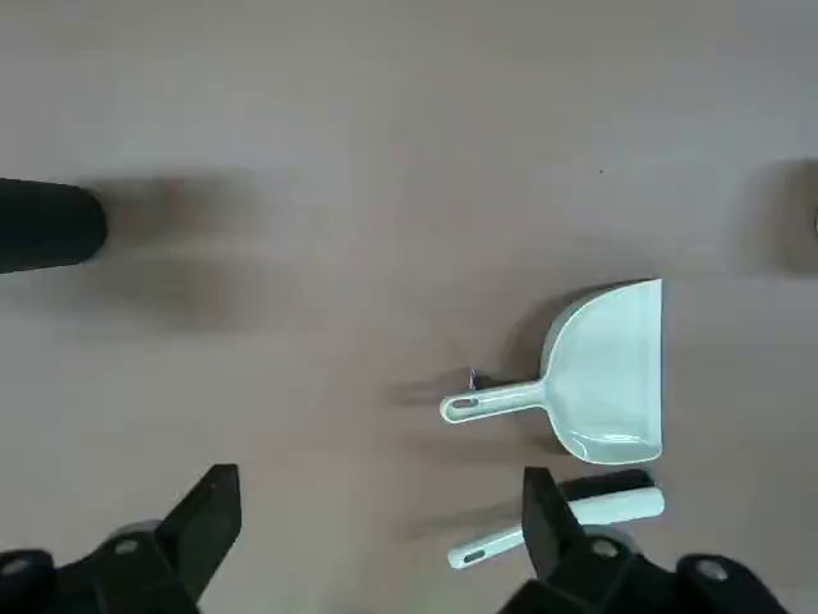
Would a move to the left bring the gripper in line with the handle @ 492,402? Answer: No.
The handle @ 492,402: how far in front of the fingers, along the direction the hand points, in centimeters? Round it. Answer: About 42 cm.
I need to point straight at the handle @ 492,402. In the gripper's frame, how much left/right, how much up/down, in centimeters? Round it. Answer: Right by 10 cm, down by 11 cm.
